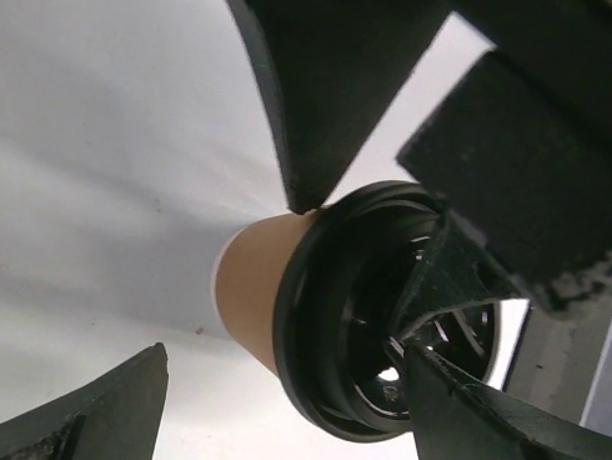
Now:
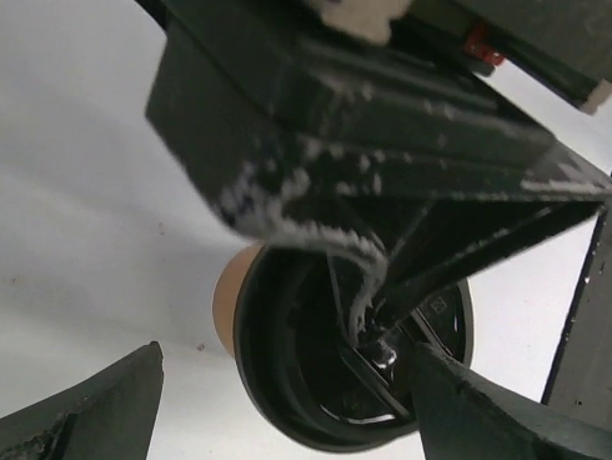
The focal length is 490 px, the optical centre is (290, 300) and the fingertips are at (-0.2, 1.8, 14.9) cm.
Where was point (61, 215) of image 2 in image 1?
[46, 190]
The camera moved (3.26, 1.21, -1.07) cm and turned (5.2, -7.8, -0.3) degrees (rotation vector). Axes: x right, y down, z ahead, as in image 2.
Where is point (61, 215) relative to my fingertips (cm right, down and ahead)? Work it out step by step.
Match in image 1: (46, 190)
Lens distortion: small
Without the rotation = (46, 190) rotated by (-5.2, 7.8, 0.3) degrees = (128, 240)
Shift in x = 128 - 61 = 67 px
Pixels from centre = 128 - 290 = -162 px
Depth = (focal length * move right - pixels from centre * move ahead) / shift = (490 * 3.26 - (-162) * (-1.07)) / 67 = (1597.4 - 173.34) / 67 = 1424.06 / 67 = 21.3 cm
Right of the camera = (x - centre x) * depth / focal length = (61 - 290) * 21.3 / 490 = -10.0 cm
Down from the camera = (y - centre y) * depth / focal length = (215 - 300) * 21.3 / 490 = -3.7 cm
From the fingertips = (right, down, depth) - fingertips = (-10.0, -3.7, 21.3) - (-0.2, 1.8, 14.9) = (-9.8, -5.5, 6.4) cm
Between the fingers? no
